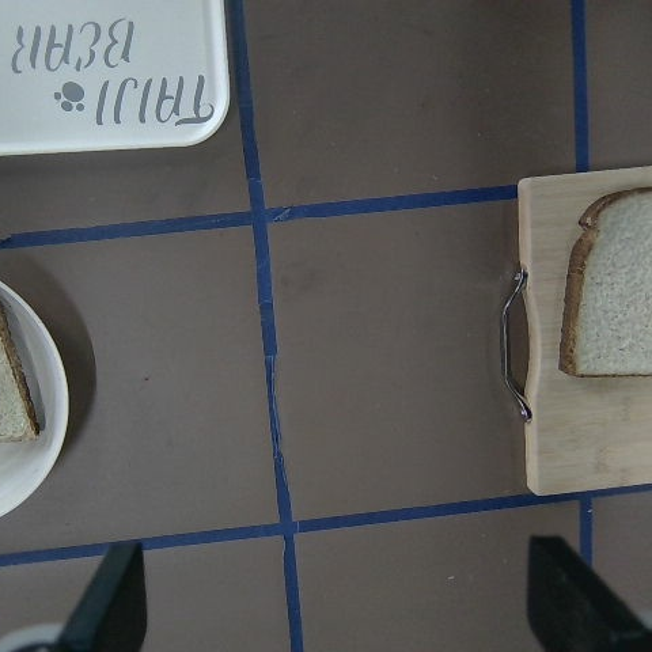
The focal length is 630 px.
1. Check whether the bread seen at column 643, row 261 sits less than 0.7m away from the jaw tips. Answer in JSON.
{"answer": true}
